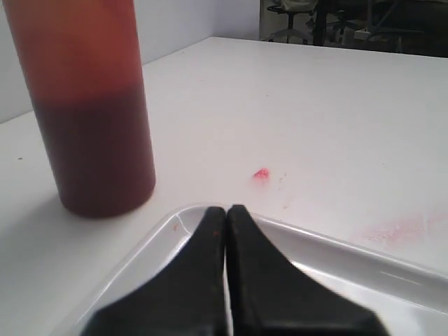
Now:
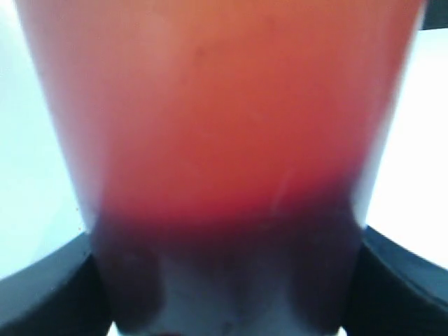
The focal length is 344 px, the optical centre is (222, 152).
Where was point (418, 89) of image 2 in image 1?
out of view
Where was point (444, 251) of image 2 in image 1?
out of view
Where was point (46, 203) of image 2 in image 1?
out of view
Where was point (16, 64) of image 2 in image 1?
out of view
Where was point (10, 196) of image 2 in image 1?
out of view
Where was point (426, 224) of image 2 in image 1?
out of view
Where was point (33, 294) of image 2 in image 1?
out of view
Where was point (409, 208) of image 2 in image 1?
out of view
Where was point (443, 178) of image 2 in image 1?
out of view
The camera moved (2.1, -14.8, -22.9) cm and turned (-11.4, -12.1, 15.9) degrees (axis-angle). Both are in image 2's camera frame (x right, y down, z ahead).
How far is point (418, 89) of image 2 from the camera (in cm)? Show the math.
Same point in image 1: out of view, so can't triangulate
Estimated depth ~ 57.9 cm
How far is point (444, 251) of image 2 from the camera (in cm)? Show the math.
Same point in image 1: out of view, so can't triangulate
Estimated depth ~ 38.2 cm
